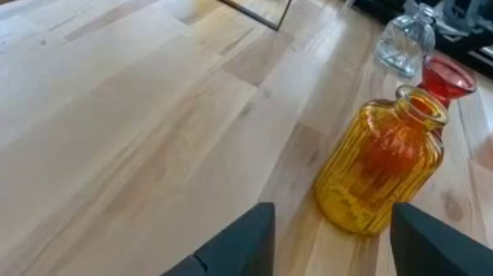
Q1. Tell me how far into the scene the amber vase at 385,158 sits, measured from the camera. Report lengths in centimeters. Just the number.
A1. 25

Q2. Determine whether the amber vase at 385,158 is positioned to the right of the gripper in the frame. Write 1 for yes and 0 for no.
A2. 1

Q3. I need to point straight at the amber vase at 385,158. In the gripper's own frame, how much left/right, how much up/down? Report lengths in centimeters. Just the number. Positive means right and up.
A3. 4, -4

